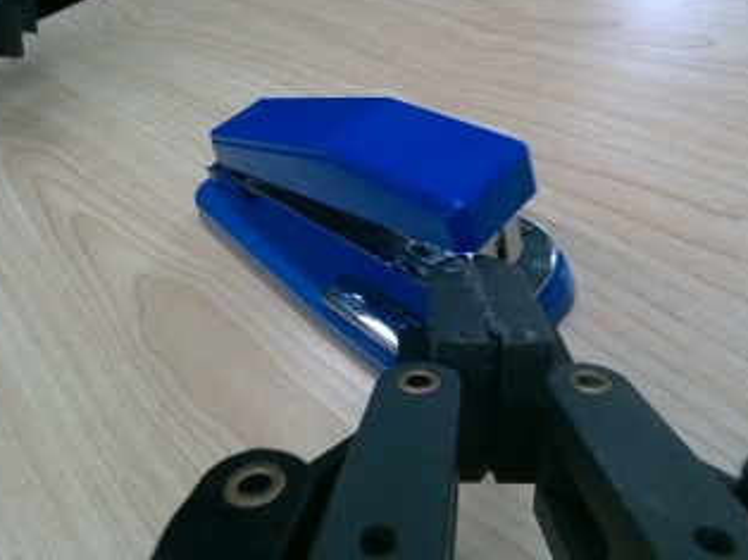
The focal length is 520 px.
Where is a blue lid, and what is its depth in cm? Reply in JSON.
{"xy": [391, 160], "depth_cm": 9.8}
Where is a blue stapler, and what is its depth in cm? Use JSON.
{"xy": [358, 189], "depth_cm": 10.5}
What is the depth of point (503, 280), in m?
0.10
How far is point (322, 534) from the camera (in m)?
0.05
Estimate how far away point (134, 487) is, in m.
0.13
